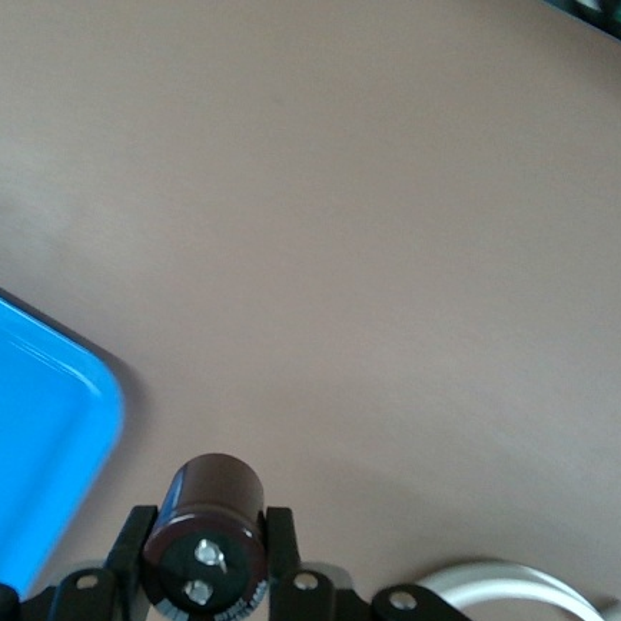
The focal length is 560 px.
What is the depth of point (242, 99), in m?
0.32
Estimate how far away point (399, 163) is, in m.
0.32
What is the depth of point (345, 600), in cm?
11.9
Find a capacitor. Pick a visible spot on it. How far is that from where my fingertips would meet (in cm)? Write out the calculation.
Where the fingertips would meet: pixel (210, 559), depth ≈ 16.4 cm
Capacitor: pixel (208, 533), depth ≈ 13.0 cm
Ahead = object depth - fingertip depth = 13.0 - 16.4 = -3.4 cm
Right of the fingertips ≈ 0.2 cm
Down from the fingertips ≈ -1.9 cm
Distance = √(ahead² + right² + down²) = √((-3.4)² + 0.2² + (-1.9)²) = 3.9 cm
